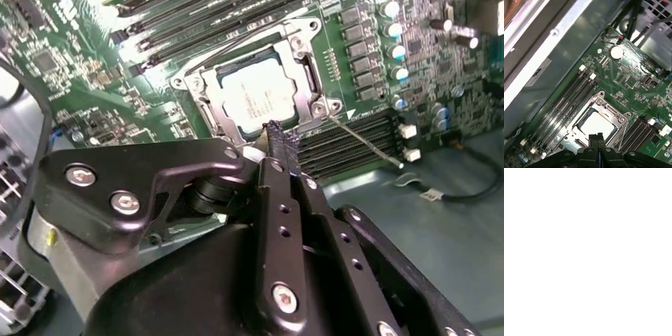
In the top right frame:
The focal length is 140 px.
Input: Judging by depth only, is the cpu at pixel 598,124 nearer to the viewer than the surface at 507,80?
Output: no
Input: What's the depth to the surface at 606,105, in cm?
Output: about 22 cm
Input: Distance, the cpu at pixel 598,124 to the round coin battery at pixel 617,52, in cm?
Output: about 12 cm
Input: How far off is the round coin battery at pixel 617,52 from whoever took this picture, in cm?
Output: about 22 cm
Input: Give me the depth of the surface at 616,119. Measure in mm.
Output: about 220 mm
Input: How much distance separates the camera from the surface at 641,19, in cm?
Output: about 24 cm
